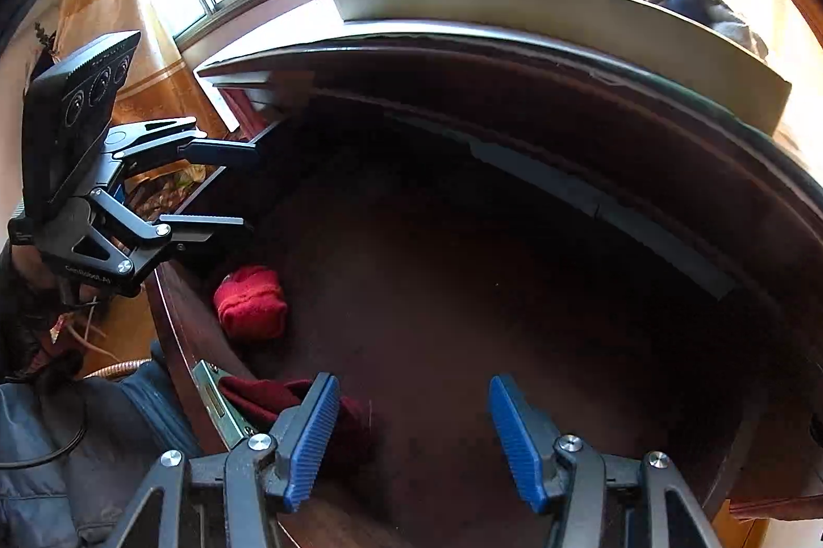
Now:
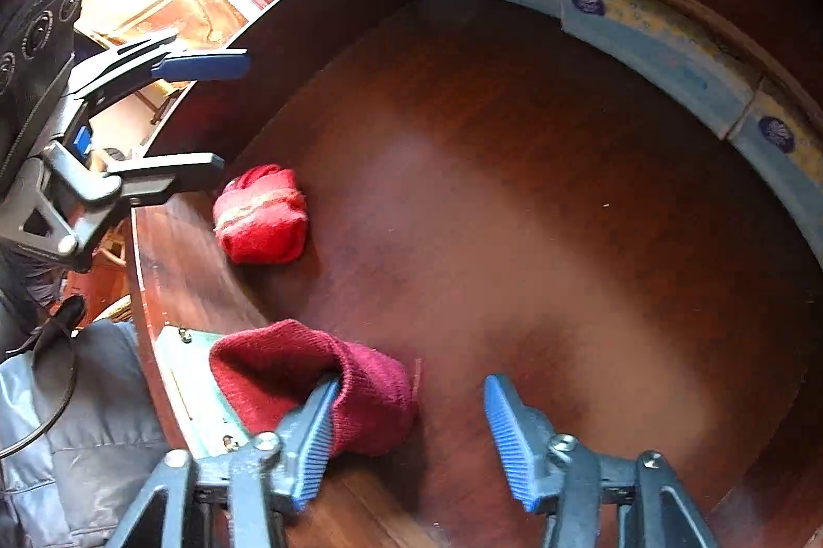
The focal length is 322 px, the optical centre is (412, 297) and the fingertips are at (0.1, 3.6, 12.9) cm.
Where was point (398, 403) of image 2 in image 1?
[361, 426]
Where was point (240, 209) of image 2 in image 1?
[238, 296]
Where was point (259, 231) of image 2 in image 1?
[255, 313]
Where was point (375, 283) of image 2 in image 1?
[339, 352]
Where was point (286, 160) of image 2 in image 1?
[269, 264]
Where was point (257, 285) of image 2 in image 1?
[243, 359]
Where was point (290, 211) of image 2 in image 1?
[277, 300]
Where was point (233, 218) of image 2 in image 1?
[233, 302]
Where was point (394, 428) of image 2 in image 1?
[358, 447]
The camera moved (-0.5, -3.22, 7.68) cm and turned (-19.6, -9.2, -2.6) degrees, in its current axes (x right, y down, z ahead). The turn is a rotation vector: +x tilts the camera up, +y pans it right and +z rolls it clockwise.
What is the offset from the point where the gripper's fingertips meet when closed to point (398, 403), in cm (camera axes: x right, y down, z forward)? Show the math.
In image 1: (361, 426)
Lens distortion: too large to triangulate
Depth by eye ≈ 12.9 cm
Right of the camera ≈ -0.6 cm
Down from the camera ≈ 4.4 cm
Offset = (right, down, depth) - fingertips = (-0.6, 4.4, 12.9) - (0.1, 3.6, 12.9) = (-0.7, 0.8, 0.0) cm
If I closed now, would that point be between the fingertips? yes
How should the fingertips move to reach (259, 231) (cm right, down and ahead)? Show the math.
In image 1: (255, 313)
Lens distortion: too large to triangulate
Depth by eye ≈ 15.4 cm
Right of the camera ≈ -8.1 cm
Down from the camera ≈ -3.5 cm
Offset = (right, down, depth) - fingertips = (-8.1, -3.5, 15.4) - (0.1, 3.6, 12.9) = (-8.2, -7.1, 2.5) cm
If I closed now, would that point be between the fingertips? no
